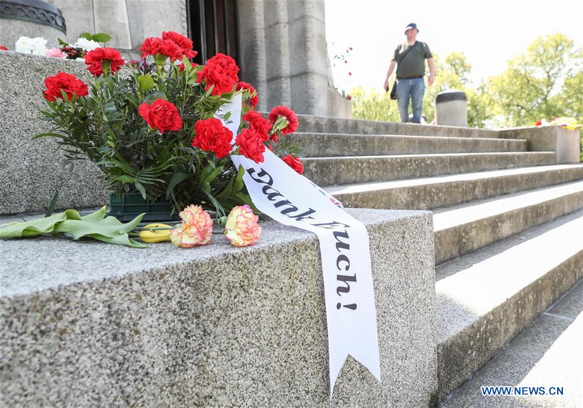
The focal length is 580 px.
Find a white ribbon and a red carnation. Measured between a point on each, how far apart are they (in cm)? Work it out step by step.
White ribbon: pixel (333, 250), depth ≈ 89.7 cm
Red carnation: pixel (65, 86), depth ≈ 89.5 cm
Difference in the image plane ≈ 48.8 cm
Depth difference = 89.7 - 89.5 = 0.2 cm
Distance = √(difference in the image plane² + depth difference²) = √(48.8² + 0.2²) = 48.8 cm
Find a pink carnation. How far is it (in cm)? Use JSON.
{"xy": [192, 228], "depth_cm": 79.5}
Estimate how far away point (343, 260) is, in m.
0.902
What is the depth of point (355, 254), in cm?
91.9
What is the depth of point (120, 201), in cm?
99.2
